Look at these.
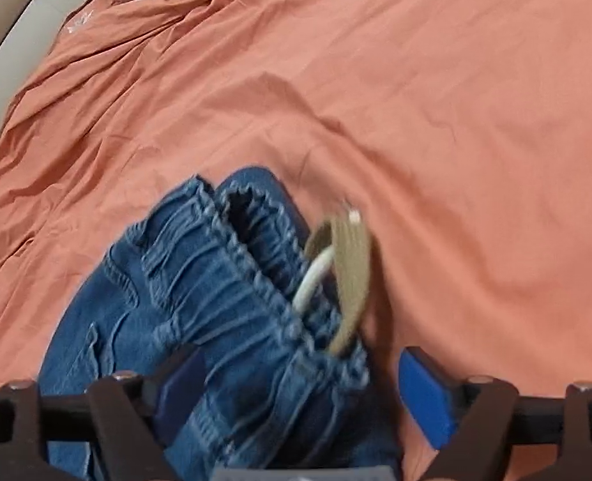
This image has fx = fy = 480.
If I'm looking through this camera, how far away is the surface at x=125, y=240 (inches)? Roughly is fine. 11 in.
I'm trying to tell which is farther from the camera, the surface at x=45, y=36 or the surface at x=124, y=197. The surface at x=45, y=36.
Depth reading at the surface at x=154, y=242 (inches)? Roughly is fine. 10 in.
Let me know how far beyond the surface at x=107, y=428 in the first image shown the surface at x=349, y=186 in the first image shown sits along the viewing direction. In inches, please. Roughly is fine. 7 in.
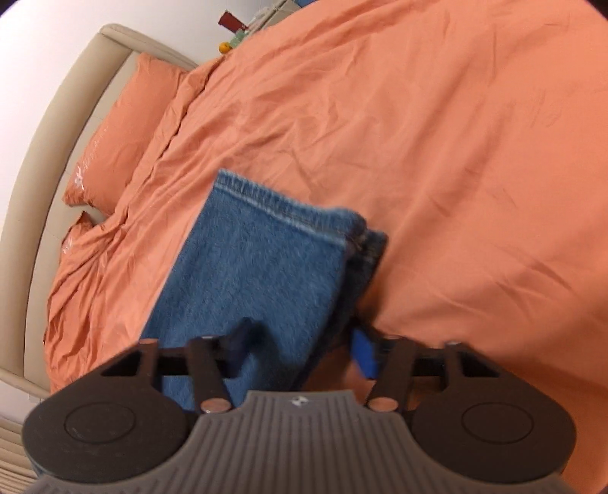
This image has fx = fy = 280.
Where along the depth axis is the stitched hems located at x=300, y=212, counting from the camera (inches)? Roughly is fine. 5 in.
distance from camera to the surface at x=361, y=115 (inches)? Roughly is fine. 6 in.
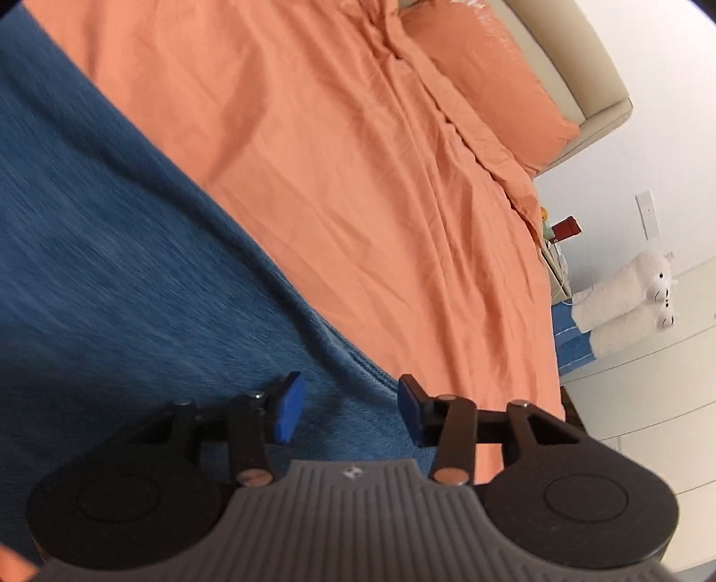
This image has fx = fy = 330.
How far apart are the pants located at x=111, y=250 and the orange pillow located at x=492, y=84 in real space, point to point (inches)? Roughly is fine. 35 in.
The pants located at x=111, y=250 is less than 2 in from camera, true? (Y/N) N.
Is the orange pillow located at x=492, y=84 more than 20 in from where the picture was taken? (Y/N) Y.
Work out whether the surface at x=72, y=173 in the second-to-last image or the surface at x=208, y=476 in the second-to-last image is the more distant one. The surface at x=72, y=173 in the second-to-last image.
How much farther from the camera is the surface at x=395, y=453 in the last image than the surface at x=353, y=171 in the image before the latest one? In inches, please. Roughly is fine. 2 in.
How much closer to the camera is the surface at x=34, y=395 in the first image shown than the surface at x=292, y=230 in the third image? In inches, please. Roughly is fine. 5 in.
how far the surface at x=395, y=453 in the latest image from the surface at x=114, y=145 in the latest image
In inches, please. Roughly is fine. 9 in.
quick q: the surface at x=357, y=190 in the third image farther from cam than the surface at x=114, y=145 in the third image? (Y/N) Y.
